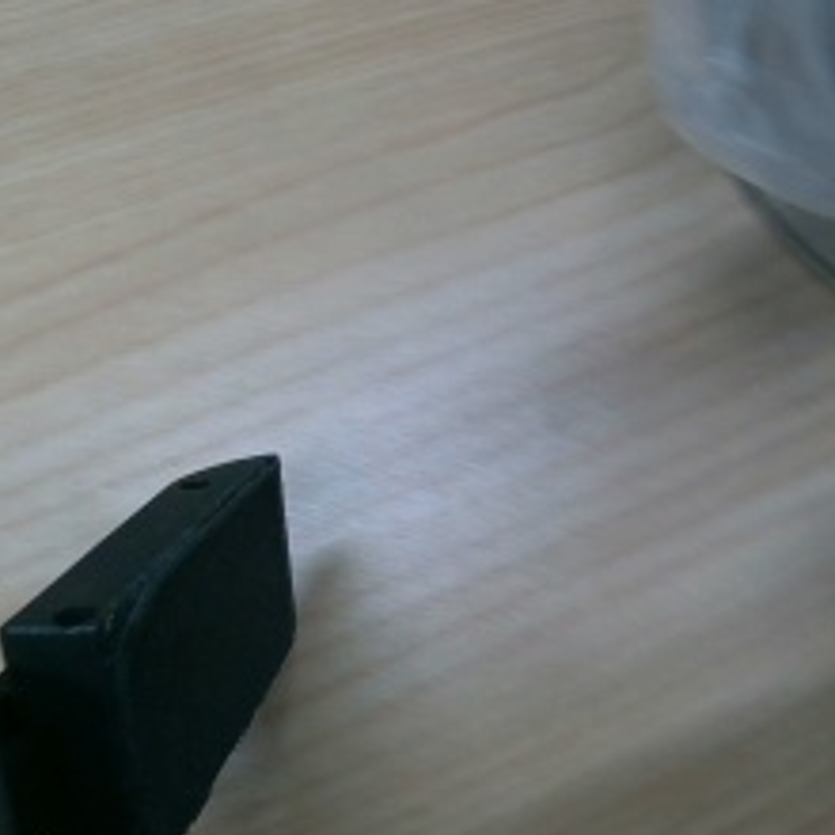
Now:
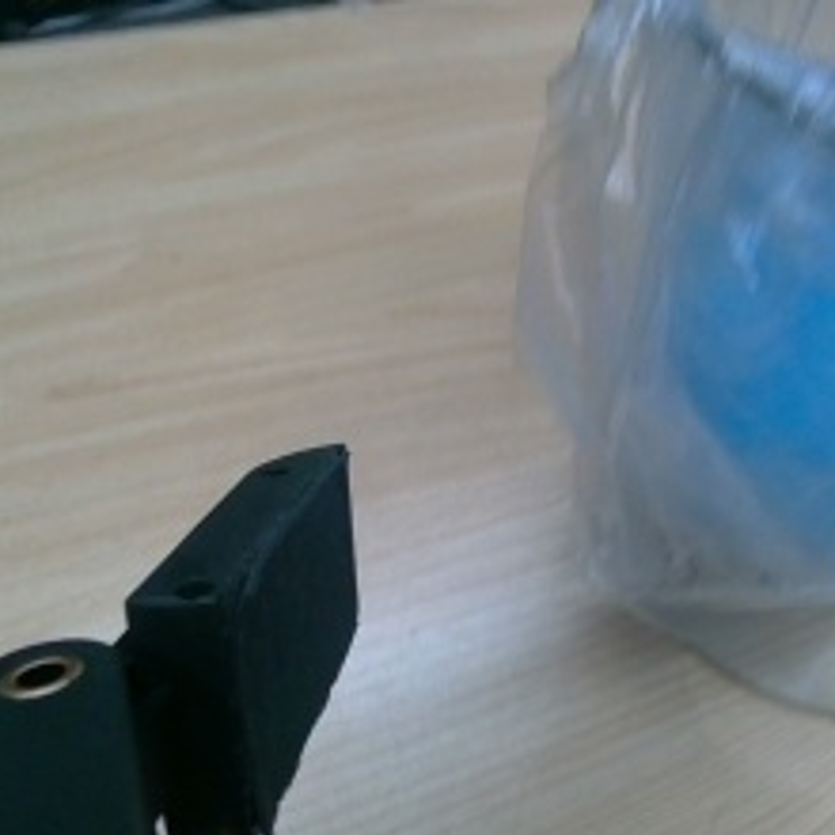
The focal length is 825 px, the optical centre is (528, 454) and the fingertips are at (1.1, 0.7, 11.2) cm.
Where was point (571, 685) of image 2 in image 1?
[655, 400]
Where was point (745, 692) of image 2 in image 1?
out of view
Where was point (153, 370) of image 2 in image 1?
out of view
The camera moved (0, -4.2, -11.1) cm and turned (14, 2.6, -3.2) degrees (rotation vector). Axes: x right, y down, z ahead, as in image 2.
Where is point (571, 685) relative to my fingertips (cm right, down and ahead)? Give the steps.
Same point in image 1: (655, 400)
Lens distortion: small
Corrected for the turn = (655, 400) rotated by (-14, -2.6, 3.2) degrees = (616, 609)
Parallax in y = 609 - 685 = -76 px
Pixels from centre = 609 - 454 = 155 px
Depth = (focal length * move down - pixels from centre * move ahead) / parallax = (825 * (-4.2) - 155 * (-11.1)) / (-76) = (-3465 - (-1720.5)) / (-76) = -1744.5 / (-76) = 23.0 cm
Right of the camera = (x - centre x) * depth / focal length = (571 - 528) * 23.0 / 825 = 1.2 cm
Down from the camera = (y - centre y) * depth / focal length = (685 - 454) * 23.0 / 825 = 6.4 cm
From the fingertips = (right, down, depth) - fingertips = (1.2, 6.4, 23.0) - (1.1, 0.7, 11.2) = (0.1, 5.7, 11.8) cm
Would the fingertips close on that exact spot? no
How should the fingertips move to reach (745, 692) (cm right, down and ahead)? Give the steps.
Same point in image 1: out of view, so can't triangulate
Depth by eye ≈ 22.6 cm
Right of the camera = (x - centre x) * depth / focal length = (745 - 528) * 22.6 / 825 = 5.9 cm
Down from the camera = (y - centre y) * depth / focal length = (692 - 454) * 22.6 / 825 = 6.5 cm
From the fingertips = (right, down, depth) - fingertips = (5.9, 6.5, 22.6) - (1.1, 0.7, 11.2) = (4.8, 5.8, 11.4) cm
Would the fingertips close on that exact spot? no
